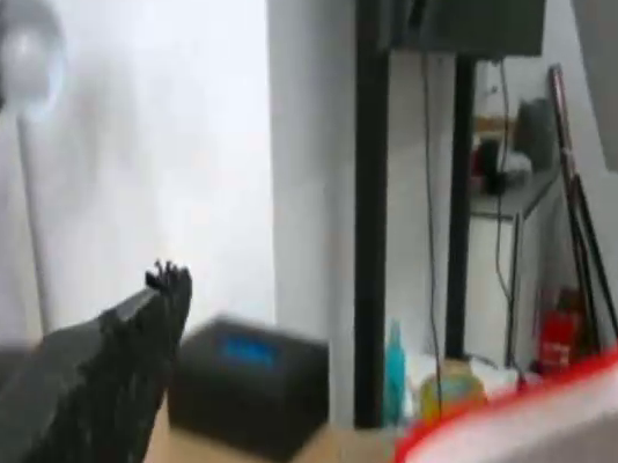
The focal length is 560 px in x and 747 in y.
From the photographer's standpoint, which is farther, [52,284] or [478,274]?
[478,274]

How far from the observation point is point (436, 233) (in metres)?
1.446

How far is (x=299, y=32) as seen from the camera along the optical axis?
0.855 metres

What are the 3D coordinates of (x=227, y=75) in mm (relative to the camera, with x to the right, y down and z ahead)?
(-115, -168, 851)

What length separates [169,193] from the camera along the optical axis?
94.6cm

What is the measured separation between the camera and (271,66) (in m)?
0.813

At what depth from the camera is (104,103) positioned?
0.991 metres

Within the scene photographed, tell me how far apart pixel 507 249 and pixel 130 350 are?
1832mm

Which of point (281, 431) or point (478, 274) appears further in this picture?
point (478, 274)

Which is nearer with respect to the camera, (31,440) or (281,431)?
(31,440)

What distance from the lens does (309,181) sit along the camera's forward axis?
914mm

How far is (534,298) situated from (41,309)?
1822 mm

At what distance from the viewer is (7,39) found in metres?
0.798

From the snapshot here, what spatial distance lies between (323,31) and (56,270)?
621mm

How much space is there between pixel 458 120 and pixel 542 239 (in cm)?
117.8

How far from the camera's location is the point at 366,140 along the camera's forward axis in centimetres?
87.2

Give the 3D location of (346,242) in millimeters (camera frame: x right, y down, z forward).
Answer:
(70, 15, 1023)

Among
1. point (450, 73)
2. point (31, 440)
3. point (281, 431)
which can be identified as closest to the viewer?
point (31, 440)

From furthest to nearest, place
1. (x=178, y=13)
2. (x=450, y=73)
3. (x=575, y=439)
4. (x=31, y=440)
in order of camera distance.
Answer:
(x=450, y=73) > (x=178, y=13) > (x=575, y=439) > (x=31, y=440)

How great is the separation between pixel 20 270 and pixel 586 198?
246.1 centimetres

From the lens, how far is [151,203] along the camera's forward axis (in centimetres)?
97.0

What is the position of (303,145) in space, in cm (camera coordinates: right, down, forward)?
(-0.5, -10.0, 89.1)

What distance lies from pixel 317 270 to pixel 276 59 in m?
0.276
